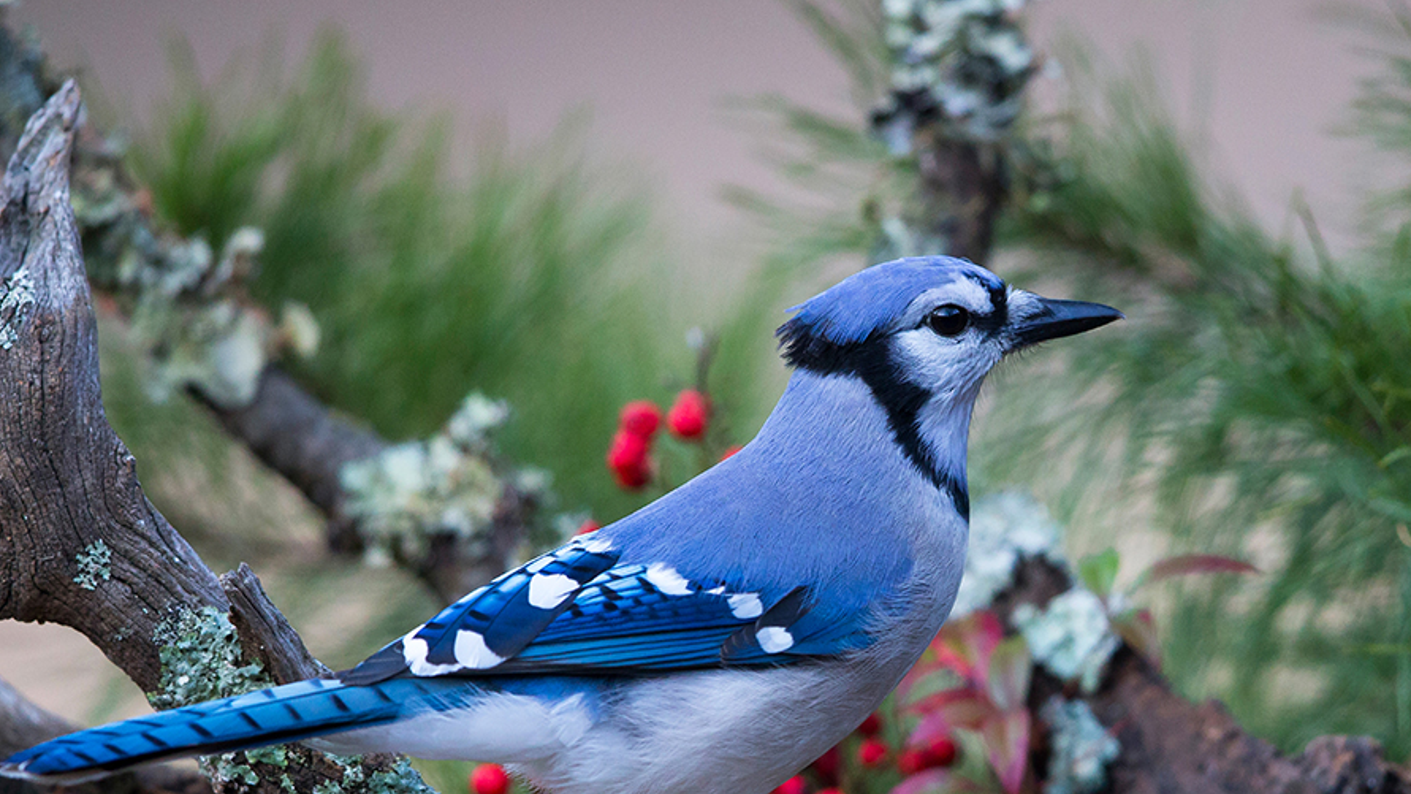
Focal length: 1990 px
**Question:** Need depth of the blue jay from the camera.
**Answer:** It's roughly 0.438 m from the lens.

